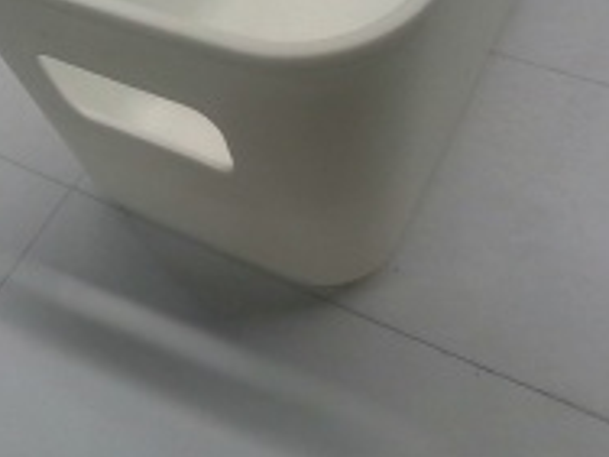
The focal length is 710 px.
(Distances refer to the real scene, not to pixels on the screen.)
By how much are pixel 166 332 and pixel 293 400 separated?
0.036 metres

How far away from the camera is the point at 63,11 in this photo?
0.105 metres

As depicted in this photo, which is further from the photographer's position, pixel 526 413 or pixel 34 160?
pixel 34 160

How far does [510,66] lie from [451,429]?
0.355 feet

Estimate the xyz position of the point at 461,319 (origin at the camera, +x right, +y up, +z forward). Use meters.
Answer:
(0.038, -0.022, 0.176)

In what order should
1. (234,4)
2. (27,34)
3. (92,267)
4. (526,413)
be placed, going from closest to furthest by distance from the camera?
(27,34), (526,413), (92,267), (234,4)

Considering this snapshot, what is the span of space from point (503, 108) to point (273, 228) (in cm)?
9.0

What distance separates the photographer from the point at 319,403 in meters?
0.168

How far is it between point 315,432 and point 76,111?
0.090 m

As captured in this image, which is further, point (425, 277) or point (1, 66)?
point (1, 66)

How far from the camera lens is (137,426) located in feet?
0.550

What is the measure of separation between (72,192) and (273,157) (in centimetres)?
10.1

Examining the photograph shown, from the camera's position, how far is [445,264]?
0.183 m

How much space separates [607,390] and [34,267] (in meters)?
0.147

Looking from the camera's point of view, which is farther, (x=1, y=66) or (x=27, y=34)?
(x=1, y=66)

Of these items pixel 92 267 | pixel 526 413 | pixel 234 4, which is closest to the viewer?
pixel 526 413

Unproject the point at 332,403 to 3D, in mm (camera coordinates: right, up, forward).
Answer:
(6, -41, 168)

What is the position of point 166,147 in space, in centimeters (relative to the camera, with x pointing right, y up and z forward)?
(-2.7, 1.6, 13.8)

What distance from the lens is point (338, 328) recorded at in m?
0.176

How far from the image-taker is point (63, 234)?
0.635 feet

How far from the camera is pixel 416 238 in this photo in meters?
0.187

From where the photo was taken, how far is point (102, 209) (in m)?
0.197

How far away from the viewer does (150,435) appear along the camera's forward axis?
0.166 meters
